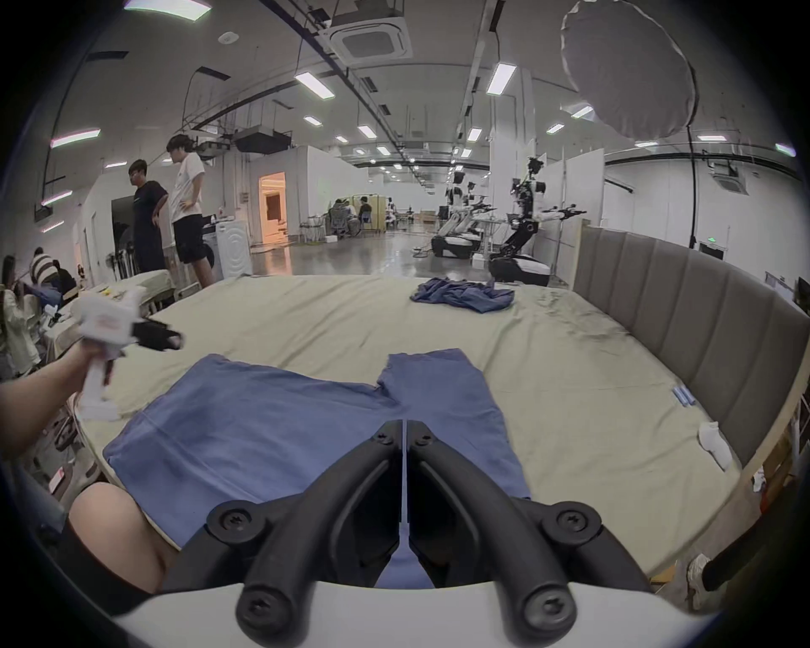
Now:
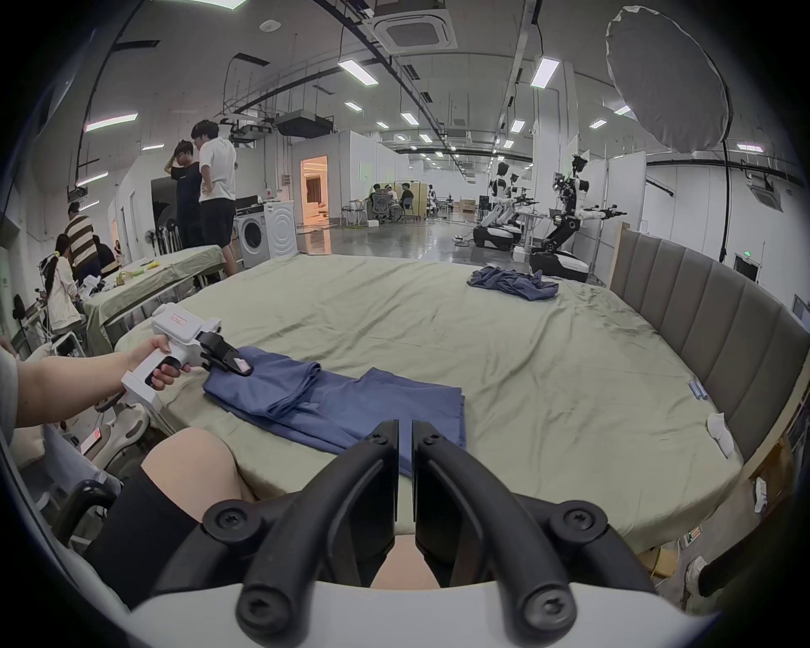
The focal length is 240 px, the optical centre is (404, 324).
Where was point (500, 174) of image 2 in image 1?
[456, 182]
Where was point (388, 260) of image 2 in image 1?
[330, 278]
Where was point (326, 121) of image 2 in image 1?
[284, 136]
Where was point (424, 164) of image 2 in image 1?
[383, 177]
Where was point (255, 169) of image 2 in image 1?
[213, 187]
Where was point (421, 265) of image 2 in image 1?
[363, 282]
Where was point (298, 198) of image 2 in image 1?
[256, 216]
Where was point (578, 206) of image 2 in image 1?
[535, 208]
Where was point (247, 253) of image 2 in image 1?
hidden
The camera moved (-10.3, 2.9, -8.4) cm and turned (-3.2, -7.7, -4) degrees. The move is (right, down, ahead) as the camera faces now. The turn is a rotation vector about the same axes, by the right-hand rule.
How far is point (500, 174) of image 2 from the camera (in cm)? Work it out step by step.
In image 1: (456, 182)
Lens distortion: too large to triangulate
Depth by eye: about 344.6 cm
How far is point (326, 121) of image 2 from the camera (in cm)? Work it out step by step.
In image 1: (284, 136)
Lens distortion: too large to triangulate
Depth by eye: about 541.0 cm
